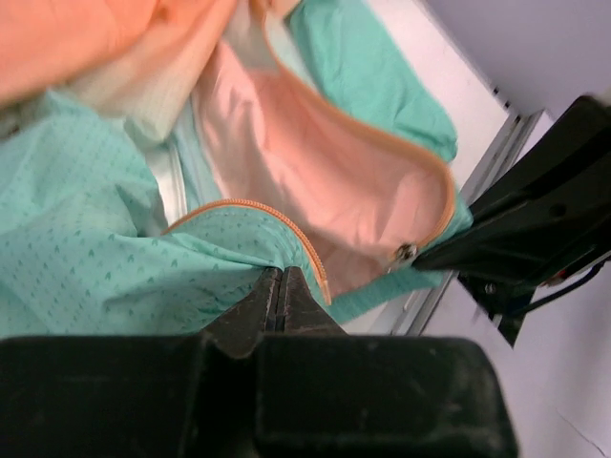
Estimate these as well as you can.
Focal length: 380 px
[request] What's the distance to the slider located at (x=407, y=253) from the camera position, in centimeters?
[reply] Approx. 21.8 centimeters
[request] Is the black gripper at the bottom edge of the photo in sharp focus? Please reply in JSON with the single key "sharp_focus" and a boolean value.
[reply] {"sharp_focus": false}
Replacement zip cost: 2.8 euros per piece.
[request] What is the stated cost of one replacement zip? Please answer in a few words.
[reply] 2.8 euros per piece.
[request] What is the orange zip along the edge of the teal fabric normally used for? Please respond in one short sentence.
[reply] It is normally used to fasten and unfasten an opening in the fabric.
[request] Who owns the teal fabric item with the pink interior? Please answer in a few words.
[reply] The photo cannot show this.
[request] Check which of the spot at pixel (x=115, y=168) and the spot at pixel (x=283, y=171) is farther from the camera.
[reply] The spot at pixel (x=283, y=171)
